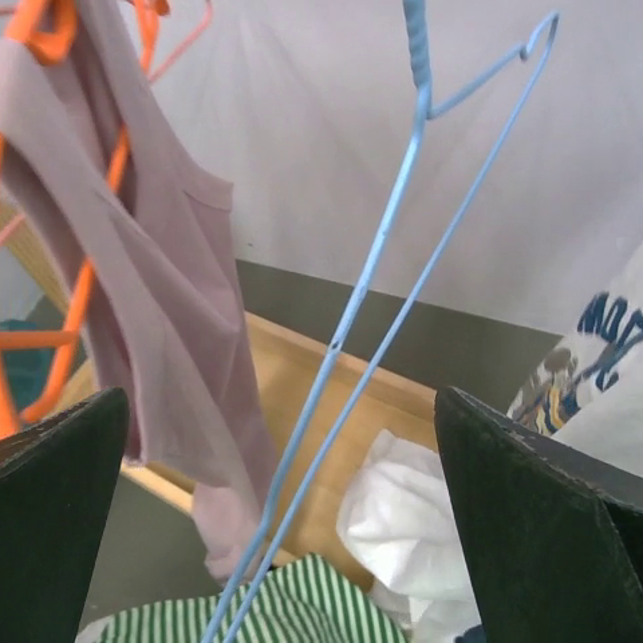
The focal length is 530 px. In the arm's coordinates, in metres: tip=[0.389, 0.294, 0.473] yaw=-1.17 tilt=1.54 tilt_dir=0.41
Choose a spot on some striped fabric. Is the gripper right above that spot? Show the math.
Striped fabric: pixel (307, 603)
Spot straight below the gripper: (335, 617)
Offset right in the image ≈ -0.023 m
Offset up in the image ≈ 0.011 m
Image right, in the arm's axes = (cos(yaw), sin(yaw)) = (cos(-1.17), sin(-1.17)) = (0.390, -0.921)
Image up, in the arm's axes = (-sin(yaw), cos(yaw)) = (0.921, 0.390)
Move = offset right × image right + offset up × image up = -0.023 × (0.390, -0.921) + 0.011 × (0.921, 0.390) = (0.001, 0.025) m
Goal = tip + move = (0.389, 0.294) + (0.001, 0.025) = (0.390, 0.319) m
Distance to move = √(0.001² + 0.025²) = 0.025 m
Lined up (within 0.02 m)? 0.025 ≥ 0.02, so no
